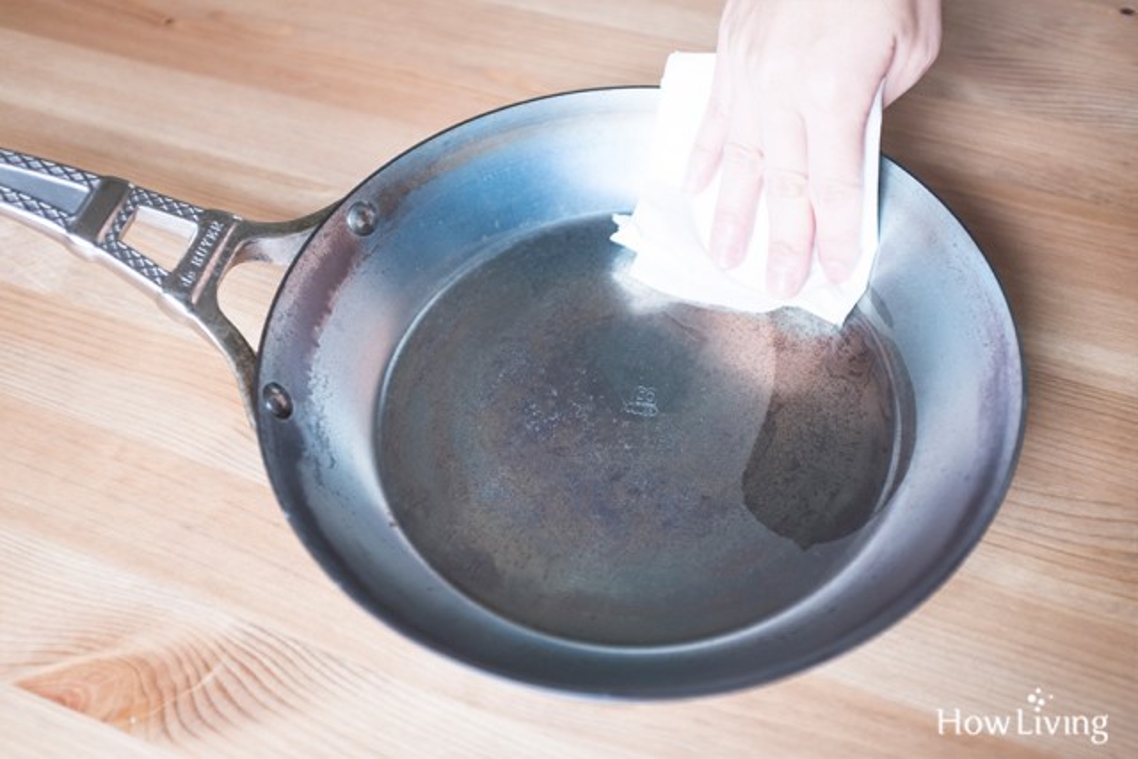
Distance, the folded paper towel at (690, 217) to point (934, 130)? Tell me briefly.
Roughly 5 in.
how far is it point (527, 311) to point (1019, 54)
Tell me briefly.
Just about 10 in.
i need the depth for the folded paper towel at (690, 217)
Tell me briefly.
Roughly 23 in.
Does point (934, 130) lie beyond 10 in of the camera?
yes
